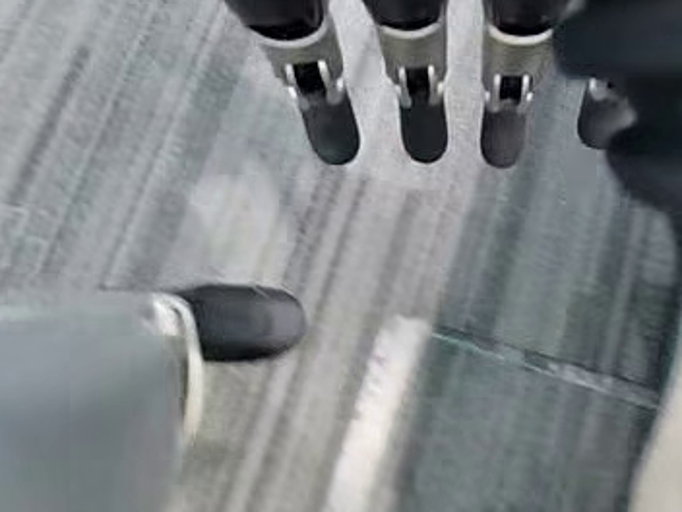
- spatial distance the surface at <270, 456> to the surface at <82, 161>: 11.5in
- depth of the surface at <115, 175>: 21.2in
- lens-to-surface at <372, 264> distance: 21.0in
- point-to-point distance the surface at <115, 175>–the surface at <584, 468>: 18.9in
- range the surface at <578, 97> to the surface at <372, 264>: 10.2in
